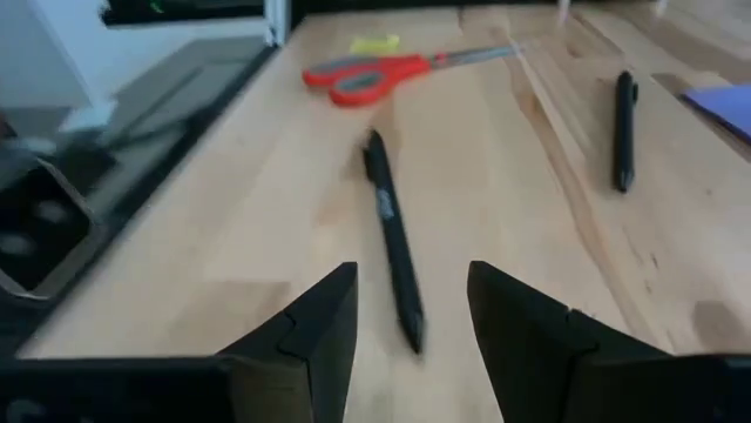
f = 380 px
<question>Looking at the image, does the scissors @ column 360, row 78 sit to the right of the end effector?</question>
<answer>no</answer>
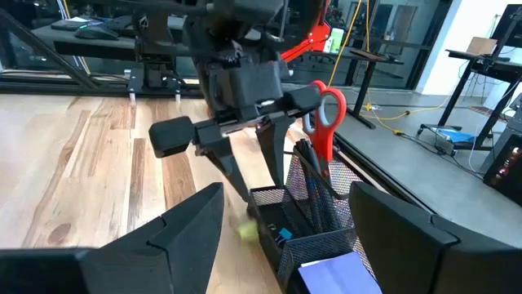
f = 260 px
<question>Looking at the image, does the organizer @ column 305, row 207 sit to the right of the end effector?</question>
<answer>yes</answer>
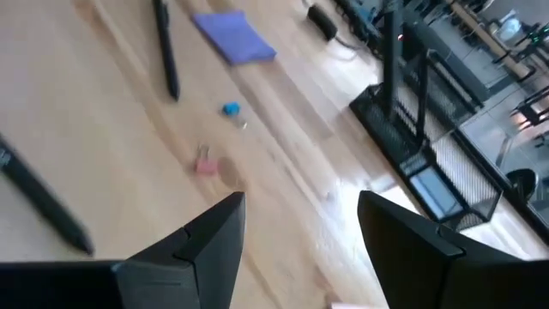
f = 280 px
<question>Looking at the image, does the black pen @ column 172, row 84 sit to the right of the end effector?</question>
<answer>no</answer>
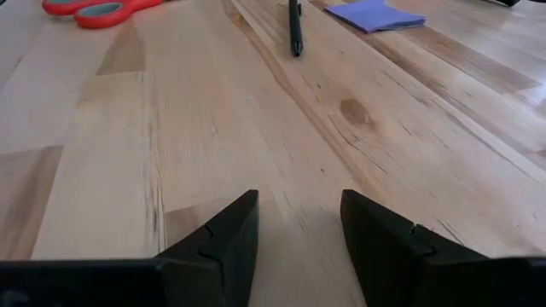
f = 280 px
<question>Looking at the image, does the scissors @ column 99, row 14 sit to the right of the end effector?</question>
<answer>no</answer>
